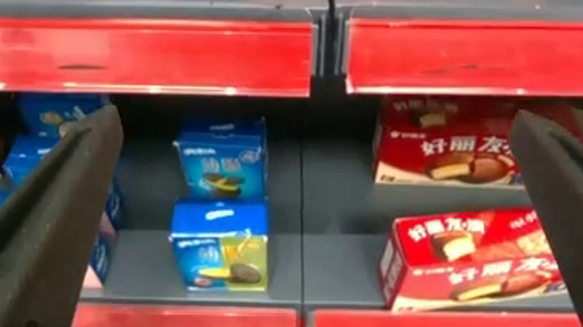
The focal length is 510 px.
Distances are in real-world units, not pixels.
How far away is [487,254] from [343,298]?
0.174 meters

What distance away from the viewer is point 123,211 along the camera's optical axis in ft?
2.172

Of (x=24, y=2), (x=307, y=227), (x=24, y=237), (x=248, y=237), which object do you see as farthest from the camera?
(x=307, y=227)

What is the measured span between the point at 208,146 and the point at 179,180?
13.6cm

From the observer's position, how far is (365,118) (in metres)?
0.763

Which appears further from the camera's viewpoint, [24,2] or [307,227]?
[307,227]

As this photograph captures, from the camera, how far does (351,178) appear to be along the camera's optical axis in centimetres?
70.5

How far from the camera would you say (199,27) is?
0.272 m

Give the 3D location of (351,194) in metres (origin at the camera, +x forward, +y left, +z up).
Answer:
(0.692, -0.080, -0.041)

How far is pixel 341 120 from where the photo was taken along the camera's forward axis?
761mm

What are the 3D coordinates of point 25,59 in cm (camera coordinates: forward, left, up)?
(28.1, 15.0, 5.9)

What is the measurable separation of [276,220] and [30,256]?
0.592m

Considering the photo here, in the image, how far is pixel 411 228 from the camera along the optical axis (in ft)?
1.763

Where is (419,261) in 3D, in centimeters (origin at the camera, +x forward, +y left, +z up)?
(51.8, -12.8, -9.8)

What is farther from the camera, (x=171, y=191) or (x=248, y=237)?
(x=171, y=191)

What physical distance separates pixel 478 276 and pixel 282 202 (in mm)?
260

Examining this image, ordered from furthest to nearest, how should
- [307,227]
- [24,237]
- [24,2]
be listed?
[307,227]
[24,2]
[24,237]

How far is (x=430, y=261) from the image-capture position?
1.698ft

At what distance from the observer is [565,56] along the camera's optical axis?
0.278 metres

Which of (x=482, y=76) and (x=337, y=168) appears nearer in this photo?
(x=482, y=76)

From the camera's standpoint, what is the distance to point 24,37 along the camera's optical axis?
27.5cm

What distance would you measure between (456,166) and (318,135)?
0.197 metres

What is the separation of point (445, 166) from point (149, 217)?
1.282 ft
